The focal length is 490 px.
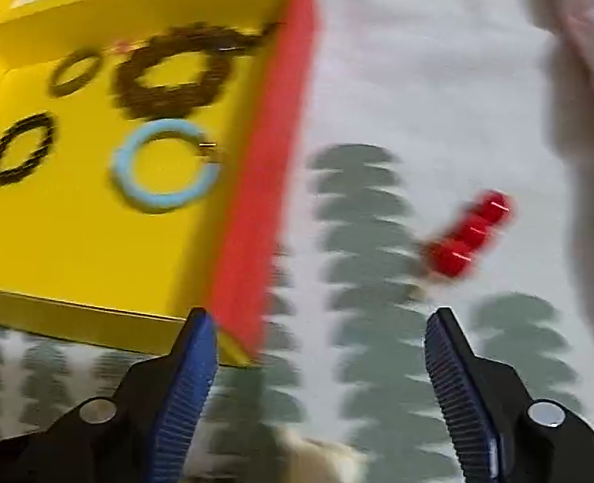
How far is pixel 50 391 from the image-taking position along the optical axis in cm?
24.5

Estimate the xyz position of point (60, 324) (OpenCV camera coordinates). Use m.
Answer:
(-0.117, 0.043, 0.220)

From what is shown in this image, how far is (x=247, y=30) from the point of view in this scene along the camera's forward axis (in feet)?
1.125

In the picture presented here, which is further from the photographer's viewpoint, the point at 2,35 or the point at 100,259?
the point at 2,35

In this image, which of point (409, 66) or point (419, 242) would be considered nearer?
point (419, 242)

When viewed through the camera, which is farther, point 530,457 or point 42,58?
point 42,58

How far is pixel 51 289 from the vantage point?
0.259m

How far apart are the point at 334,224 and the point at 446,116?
9.9 cm

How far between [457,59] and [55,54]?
0.347m

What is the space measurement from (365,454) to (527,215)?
147 millimetres

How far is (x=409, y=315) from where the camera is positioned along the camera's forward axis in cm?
22.2

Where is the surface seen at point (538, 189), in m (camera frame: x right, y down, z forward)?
(0.133, -0.027, 0.245)

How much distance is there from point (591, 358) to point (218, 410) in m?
0.180

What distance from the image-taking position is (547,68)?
0.272m

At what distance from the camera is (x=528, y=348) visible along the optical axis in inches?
8.18

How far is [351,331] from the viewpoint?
22.3 centimetres

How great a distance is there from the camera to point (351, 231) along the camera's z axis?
0.807 ft

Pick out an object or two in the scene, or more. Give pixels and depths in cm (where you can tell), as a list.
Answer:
- bigger dark wreath-like bracelet (177, 78)
- pale blue ring bangle (166, 165)
- shallow yellow cardboard tray (74, 244): 27.1 cm
